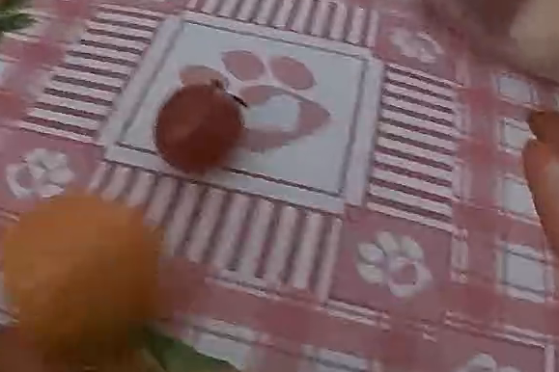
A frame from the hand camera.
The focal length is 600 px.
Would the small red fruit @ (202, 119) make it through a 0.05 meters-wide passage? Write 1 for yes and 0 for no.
1
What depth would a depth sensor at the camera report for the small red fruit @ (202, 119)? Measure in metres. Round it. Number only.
0.15
